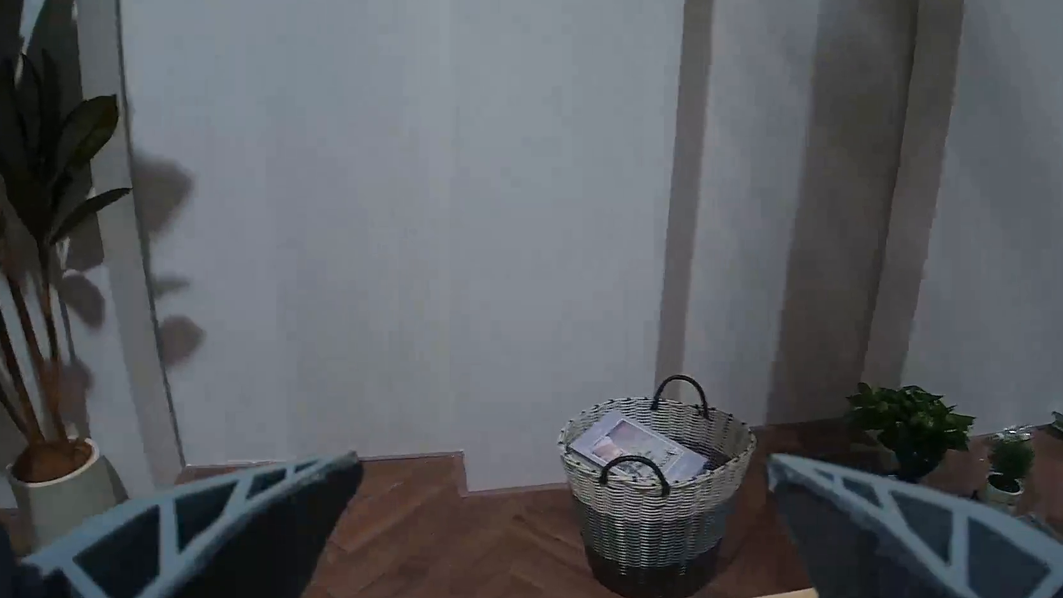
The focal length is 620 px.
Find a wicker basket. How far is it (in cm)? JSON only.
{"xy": [657, 496], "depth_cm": 112.5}
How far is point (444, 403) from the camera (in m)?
1.742
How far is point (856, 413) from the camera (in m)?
1.688
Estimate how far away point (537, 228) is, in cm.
145.0
